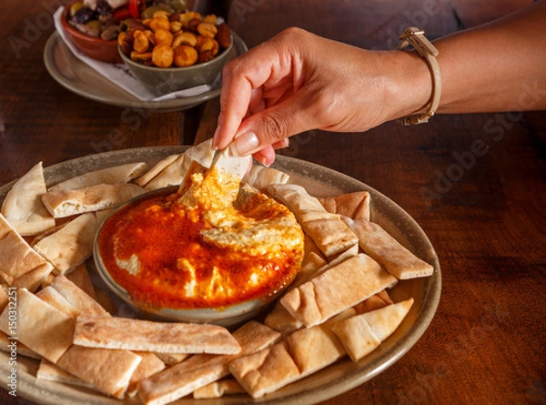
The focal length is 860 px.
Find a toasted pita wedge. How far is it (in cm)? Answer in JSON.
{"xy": [154, 336], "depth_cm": 50.4}
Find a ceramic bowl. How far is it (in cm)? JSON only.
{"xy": [169, 312], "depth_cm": 52.9}
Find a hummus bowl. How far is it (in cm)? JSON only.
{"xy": [180, 266], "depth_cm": 54.0}
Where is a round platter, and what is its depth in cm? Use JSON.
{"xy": [109, 89], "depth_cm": 81.2}
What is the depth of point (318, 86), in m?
0.595
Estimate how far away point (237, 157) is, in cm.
60.0
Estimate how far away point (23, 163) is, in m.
0.699
